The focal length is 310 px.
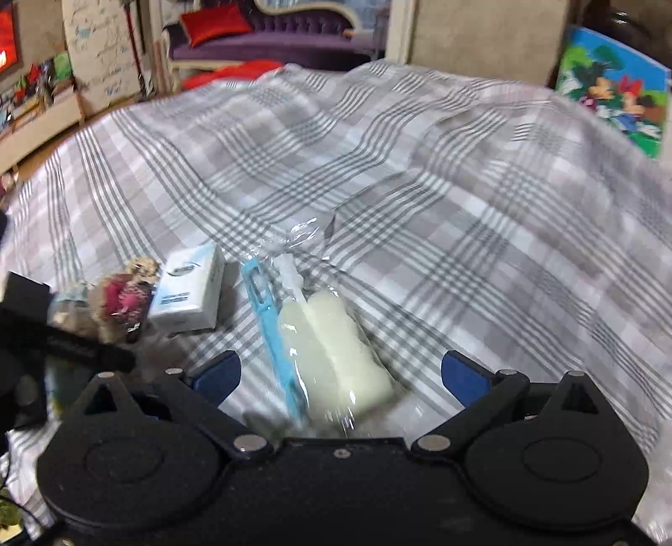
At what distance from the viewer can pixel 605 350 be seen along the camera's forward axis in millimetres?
252

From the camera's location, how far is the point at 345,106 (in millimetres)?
439

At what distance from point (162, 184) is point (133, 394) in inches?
13.93

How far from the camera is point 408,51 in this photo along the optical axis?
2.021 feet

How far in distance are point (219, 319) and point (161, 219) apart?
17.6cm

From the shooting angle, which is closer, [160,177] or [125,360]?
[125,360]

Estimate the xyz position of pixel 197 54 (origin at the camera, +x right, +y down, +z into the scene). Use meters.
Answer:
(-0.909, -1.364, 1.395)

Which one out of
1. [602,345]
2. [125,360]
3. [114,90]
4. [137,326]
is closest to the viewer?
[125,360]

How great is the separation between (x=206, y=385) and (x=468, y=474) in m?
0.083

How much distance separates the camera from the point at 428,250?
11.60 inches

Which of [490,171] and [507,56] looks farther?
[507,56]

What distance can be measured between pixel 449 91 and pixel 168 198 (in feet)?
1.684

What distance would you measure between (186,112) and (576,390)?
2.076ft

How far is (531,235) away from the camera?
13.00 inches

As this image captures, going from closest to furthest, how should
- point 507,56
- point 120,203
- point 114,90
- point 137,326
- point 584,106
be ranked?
point 137,326, point 120,203, point 584,106, point 507,56, point 114,90

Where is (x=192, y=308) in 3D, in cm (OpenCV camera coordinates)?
(-11.1, 2.2, 20.7)

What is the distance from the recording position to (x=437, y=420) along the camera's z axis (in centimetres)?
19.0

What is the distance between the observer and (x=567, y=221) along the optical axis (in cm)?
30.2

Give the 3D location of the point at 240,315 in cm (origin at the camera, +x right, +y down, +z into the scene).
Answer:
(-8.3, 3.0, 23.7)

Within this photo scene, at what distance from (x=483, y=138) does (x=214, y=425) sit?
430mm

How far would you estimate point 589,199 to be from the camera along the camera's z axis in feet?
0.945

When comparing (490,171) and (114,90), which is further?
(114,90)

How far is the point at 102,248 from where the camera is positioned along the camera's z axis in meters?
0.289
